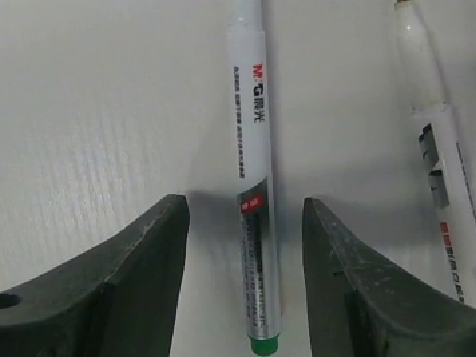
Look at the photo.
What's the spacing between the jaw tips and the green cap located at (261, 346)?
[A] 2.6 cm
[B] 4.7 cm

B

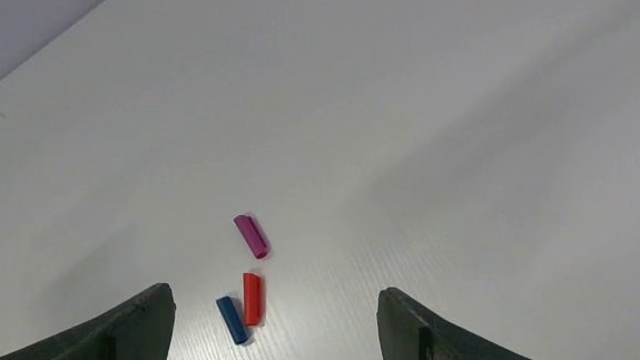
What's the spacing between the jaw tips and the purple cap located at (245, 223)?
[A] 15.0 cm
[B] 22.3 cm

B

